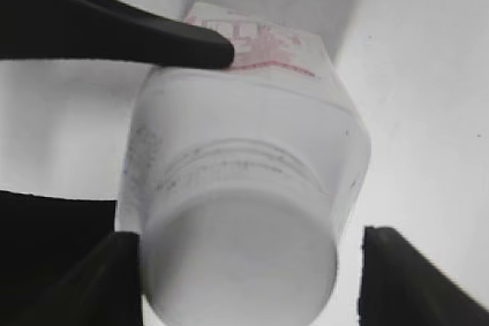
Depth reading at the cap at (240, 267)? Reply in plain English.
Maybe 10.7 centimetres.
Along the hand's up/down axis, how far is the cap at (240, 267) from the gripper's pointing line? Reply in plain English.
Offset is 0.9 centimetres up.
